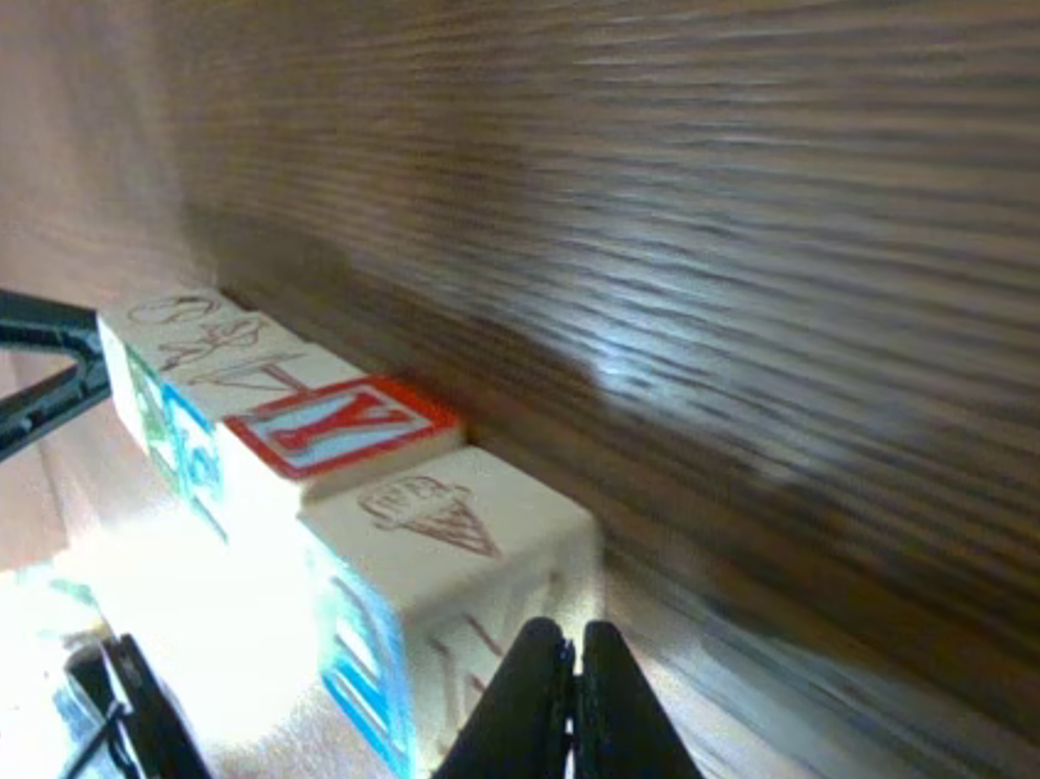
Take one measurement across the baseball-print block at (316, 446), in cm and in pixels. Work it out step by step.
Actual size ≈ 3.4 cm
Edges: (225, 479), (435, 403)
Size in the image = √((435 - 225)² + (479 - 403)²) = 223 px
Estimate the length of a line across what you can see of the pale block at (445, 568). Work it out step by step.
Actual size ≈ 3.8 cm
Edges: (326, 682), (536, 482)
Size in the image = √((536 - 326)² + (682 - 482)²) = 290 px
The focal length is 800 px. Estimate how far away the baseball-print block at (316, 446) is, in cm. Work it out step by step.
Depth = focal length × actual size / size in the image = 800 × 3.4 / 223 = 12.2 cm
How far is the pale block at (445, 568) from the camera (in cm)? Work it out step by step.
Depth = focal length × actual size / size in the image = 800 × 3.8 / 290 = 10.5 cm
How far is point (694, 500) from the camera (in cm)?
9.0
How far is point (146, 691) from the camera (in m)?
0.562
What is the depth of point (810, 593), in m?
0.081
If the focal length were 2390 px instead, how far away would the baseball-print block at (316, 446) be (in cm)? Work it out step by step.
Depth = focal length × actual size / size in the image = 2390 × 3.4 / 223 = 36.4 cm
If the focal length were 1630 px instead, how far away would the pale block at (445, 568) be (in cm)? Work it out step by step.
Depth = focal length × actual size / size in the image = 1630 × 3.8 / 290 = 21.4 cm
